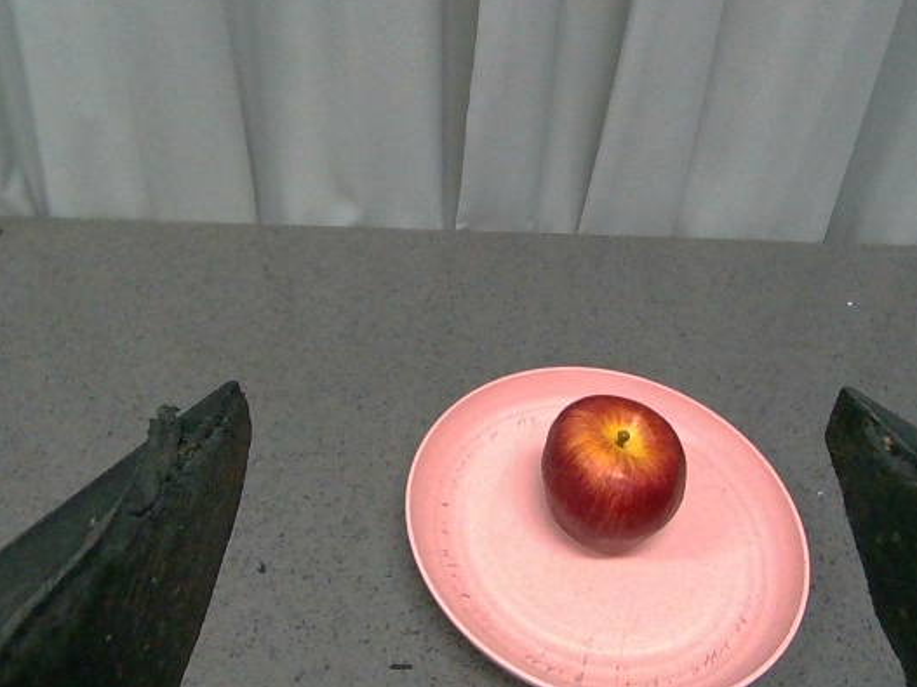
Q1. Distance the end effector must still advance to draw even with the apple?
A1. 7.2 in.

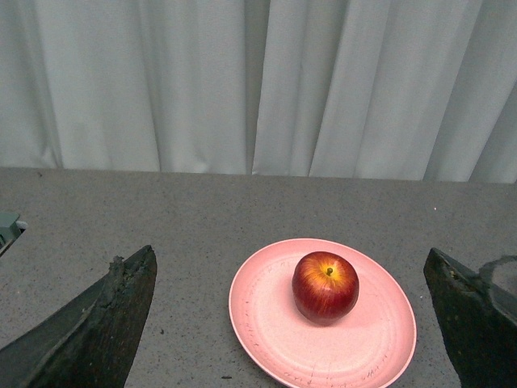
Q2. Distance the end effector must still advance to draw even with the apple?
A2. 7.2 in.

